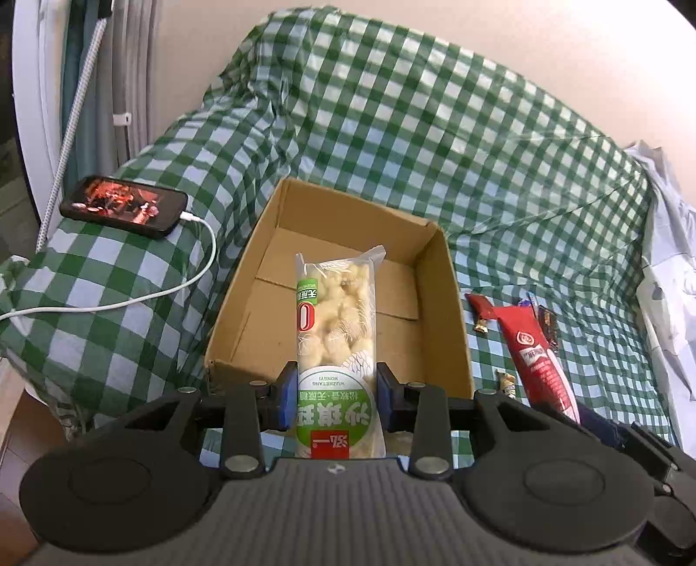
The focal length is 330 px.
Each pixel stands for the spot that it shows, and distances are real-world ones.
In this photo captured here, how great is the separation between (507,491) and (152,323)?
32.5 centimetres

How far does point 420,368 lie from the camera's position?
0.447 meters

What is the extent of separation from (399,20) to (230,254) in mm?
681

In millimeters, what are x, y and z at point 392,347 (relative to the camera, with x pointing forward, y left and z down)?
(463, -79, 82)

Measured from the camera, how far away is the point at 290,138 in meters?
0.625

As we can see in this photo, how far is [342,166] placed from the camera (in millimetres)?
682

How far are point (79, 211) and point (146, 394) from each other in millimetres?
217

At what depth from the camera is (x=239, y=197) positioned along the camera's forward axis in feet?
1.594

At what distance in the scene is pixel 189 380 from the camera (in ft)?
1.189

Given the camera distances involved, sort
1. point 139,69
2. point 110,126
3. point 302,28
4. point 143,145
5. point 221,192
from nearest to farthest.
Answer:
point 221,192, point 302,28, point 110,126, point 139,69, point 143,145

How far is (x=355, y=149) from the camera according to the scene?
2.175 ft

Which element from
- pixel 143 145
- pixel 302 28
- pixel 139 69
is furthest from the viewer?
pixel 143 145

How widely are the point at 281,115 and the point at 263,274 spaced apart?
0.377 metres

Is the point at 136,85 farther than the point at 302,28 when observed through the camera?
Yes

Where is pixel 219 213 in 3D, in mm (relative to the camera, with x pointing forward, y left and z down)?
(424, 167, -108)

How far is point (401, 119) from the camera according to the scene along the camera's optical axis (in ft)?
2.046

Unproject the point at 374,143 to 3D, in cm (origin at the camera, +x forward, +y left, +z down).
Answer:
(65.4, -7.9, -32.1)

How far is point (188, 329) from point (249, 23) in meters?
0.797

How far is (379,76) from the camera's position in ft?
1.885

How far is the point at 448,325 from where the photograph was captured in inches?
16.36

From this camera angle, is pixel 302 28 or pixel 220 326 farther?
pixel 302 28

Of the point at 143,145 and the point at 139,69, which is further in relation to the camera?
the point at 143,145

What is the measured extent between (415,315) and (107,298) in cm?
43.0
